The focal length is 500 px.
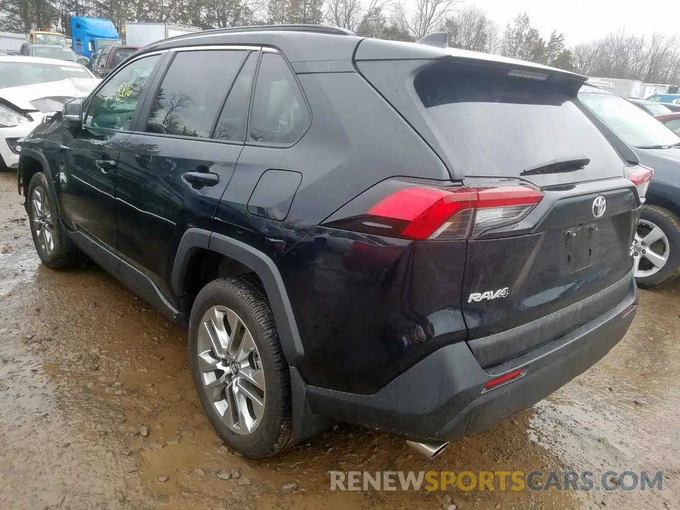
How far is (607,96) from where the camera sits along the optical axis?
5.62 metres

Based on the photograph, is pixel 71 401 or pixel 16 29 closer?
pixel 71 401

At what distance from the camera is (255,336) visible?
204 cm

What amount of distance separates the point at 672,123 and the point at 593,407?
7152 mm

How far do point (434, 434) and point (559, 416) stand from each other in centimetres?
150

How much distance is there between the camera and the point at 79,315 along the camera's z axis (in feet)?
11.6

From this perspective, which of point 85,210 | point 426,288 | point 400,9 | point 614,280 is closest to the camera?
point 426,288

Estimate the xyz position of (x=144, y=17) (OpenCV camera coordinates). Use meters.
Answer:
(-17.25, -20.92, 43.75)

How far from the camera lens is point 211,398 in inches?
94.0

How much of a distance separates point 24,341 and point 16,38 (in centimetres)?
3588

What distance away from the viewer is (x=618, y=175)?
7.19ft

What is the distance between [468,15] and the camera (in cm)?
4850

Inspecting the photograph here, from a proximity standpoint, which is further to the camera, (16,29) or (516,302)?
(16,29)

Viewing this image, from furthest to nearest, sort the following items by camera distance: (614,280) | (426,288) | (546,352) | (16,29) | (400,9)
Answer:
1. (16,29)
2. (400,9)
3. (614,280)
4. (546,352)
5. (426,288)

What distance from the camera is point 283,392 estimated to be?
1.97 metres

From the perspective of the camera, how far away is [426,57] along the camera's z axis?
1.74m

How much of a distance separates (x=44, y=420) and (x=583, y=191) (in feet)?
8.73

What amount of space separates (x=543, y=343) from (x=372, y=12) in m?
35.0

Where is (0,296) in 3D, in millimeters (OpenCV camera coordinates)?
(-2555, 312, 3736)

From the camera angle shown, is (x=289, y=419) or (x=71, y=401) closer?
(x=289, y=419)

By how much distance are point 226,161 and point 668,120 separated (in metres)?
8.45

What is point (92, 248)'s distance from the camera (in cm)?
342

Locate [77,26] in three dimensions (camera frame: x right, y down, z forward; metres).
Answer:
(-15.04, -13.05, 28.41)
